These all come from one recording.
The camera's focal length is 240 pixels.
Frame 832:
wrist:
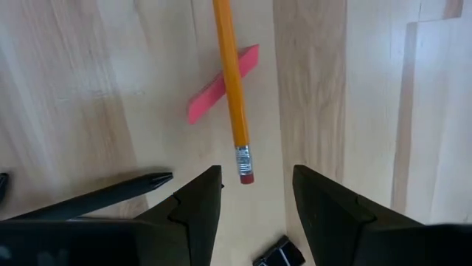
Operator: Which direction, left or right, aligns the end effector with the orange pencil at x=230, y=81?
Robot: Left.
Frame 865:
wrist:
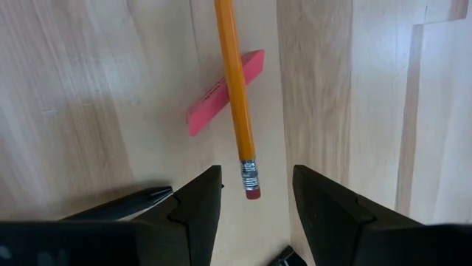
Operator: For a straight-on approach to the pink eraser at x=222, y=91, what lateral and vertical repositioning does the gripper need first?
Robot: 1.7 cm to the left; 3.7 cm up.
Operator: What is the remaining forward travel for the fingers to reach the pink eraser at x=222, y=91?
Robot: 1.1 cm.
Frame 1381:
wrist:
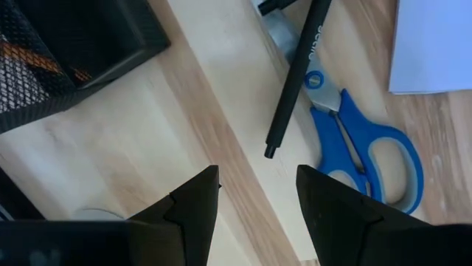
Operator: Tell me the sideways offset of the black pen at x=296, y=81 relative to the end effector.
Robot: 2.3 cm to the right.
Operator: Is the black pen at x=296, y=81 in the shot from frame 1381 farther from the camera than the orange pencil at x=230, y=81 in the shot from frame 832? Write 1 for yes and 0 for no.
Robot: 1
